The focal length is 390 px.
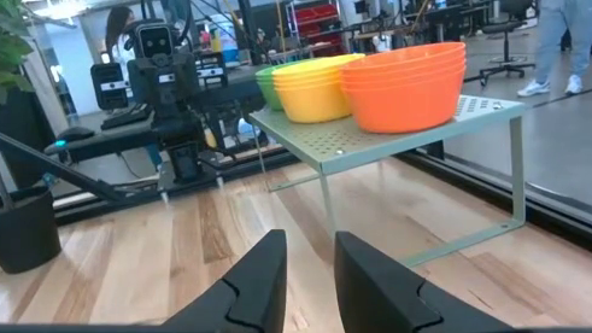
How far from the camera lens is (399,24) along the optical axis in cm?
314.4

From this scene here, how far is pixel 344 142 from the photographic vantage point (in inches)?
14.72

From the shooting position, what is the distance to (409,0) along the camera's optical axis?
10.362 feet

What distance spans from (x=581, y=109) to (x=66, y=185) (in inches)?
114.75

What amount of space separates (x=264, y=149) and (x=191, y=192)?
18.5 cm

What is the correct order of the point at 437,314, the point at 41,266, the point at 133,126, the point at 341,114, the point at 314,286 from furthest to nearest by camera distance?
1. the point at 133,126
2. the point at 41,266
3. the point at 341,114
4. the point at 314,286
5. the point at 437,314

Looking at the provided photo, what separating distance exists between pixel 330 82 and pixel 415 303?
1.312 feet

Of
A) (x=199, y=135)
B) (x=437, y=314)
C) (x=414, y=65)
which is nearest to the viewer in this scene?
(x=437, y=314)

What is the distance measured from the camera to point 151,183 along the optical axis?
75.5 centimetres

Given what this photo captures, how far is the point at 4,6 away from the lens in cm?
44.6

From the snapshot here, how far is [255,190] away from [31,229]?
13.40 inches

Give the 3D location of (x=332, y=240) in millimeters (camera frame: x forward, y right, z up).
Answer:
(468, 42, -89)

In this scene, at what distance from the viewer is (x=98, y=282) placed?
0.47 meters

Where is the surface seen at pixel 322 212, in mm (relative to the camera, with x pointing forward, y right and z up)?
(544, 36, -65)

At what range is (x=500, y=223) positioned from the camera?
1.425 ft

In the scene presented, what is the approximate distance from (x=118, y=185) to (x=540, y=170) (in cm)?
185.8

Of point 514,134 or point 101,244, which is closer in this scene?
point 514,134

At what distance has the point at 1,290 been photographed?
19.51 inches

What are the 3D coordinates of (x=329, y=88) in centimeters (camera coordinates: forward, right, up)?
(45.1, 3.7, 8.8)

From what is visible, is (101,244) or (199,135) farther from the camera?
(199,135)

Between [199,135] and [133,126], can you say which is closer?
[199,135]

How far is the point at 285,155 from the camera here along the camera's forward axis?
2.567 ft

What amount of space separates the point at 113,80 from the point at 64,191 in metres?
0.37
